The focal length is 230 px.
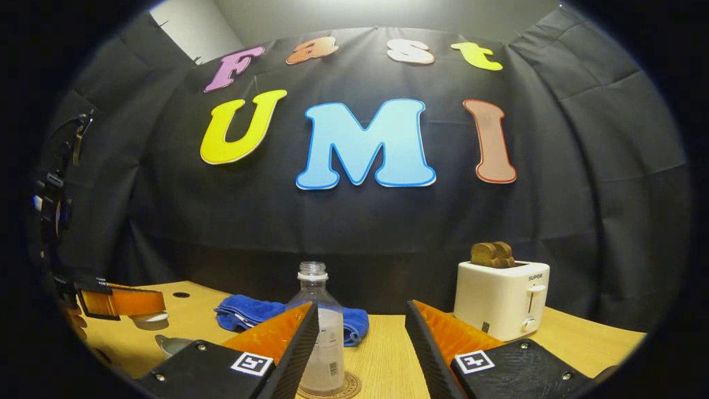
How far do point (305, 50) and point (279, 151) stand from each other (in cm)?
64.3

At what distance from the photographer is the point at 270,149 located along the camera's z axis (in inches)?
25.06

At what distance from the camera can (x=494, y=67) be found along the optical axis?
61.1cm

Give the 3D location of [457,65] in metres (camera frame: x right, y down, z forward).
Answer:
(0.388, -0.593, 0.631)

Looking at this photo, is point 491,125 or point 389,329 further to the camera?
point 491,125

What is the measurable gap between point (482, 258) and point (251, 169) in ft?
2.233

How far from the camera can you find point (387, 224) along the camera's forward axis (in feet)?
1.709

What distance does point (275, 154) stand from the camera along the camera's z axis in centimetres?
62.8

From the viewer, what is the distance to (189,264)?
0.603m

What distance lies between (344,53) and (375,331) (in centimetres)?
107.1

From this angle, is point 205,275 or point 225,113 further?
point 225,113

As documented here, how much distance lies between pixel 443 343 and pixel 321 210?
0.497 metres

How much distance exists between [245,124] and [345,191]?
48.6 cm

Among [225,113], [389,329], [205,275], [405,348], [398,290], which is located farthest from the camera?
[225,113]

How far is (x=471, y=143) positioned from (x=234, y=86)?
1.010m

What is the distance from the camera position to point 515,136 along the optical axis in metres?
0.527

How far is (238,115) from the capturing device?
2.314 ft

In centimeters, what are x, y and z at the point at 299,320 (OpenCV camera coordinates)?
(-3.4, 8.2, 11.1)

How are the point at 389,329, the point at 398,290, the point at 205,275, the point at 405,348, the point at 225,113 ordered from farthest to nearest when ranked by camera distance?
the point at 225,113 → the point at 205,275 → the point at 398,290 → the point at 389,329 → the point at 405,348

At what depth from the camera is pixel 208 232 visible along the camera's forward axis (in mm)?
612

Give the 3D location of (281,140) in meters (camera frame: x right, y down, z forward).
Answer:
(-0.226, -0.211, 0.638)

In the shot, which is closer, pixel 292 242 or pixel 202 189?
pixel 292 242

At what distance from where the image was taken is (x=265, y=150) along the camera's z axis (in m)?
0.640
